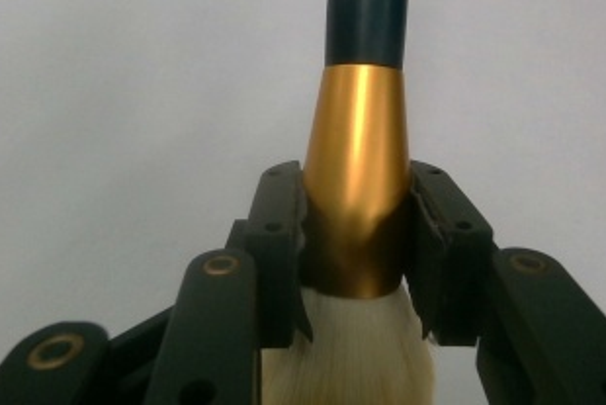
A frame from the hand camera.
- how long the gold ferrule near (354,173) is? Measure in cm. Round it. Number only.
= 4
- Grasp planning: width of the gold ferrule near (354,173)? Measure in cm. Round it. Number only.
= 2
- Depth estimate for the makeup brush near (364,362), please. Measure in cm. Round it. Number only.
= 7
